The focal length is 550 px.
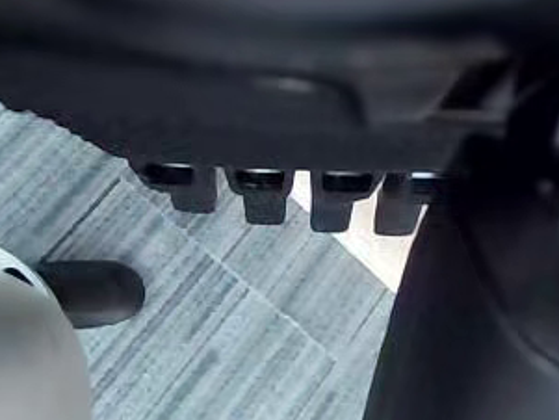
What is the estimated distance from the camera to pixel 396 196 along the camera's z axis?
4.53 inches

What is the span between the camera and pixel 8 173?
563mm

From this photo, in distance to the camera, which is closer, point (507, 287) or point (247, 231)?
point (507, 287)

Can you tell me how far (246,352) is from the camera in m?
0.601

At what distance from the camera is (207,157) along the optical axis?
8.2cm

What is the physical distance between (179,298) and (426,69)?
0.565m

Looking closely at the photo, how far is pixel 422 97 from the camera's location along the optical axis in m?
0.052

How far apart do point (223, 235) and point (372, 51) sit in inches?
22.63

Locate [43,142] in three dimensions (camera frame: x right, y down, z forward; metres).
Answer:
(-0.235, -0.065, 0.579)

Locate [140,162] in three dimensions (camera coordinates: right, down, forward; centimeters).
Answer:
(-2.3, -0.8, 9.5)

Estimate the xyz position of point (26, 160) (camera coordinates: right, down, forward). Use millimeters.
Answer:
(-249, -46, 570)

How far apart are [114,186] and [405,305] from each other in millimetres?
564

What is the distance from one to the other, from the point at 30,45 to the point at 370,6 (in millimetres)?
30

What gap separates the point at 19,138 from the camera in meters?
0.572

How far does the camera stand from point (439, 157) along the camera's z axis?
0.065 m

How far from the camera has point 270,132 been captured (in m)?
0.065

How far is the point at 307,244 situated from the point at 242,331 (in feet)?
0.416

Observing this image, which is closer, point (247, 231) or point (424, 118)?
point (424, 118)

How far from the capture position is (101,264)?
1.807 ft

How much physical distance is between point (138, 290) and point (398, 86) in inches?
21.39
